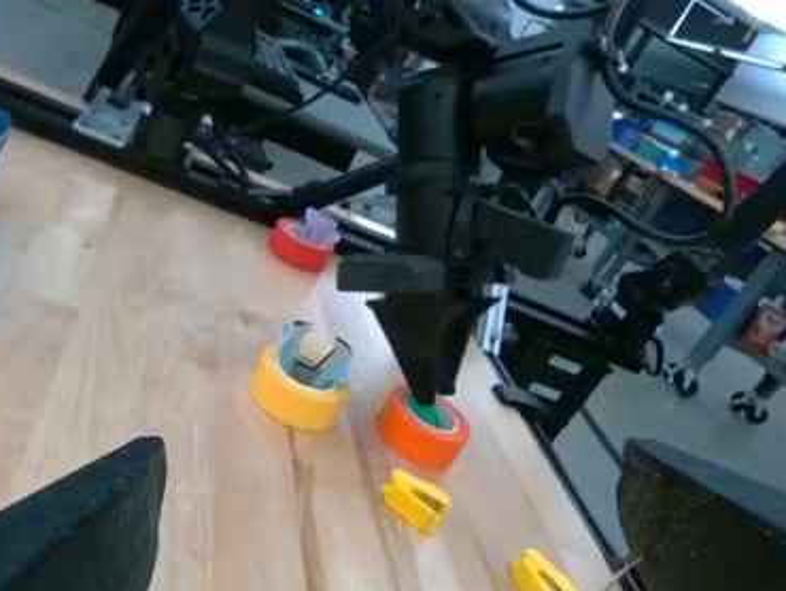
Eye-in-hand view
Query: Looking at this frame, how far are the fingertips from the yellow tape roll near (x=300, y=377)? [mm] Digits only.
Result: 330
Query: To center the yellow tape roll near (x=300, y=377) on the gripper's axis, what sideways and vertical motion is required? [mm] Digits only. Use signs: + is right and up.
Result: (-25, -117)
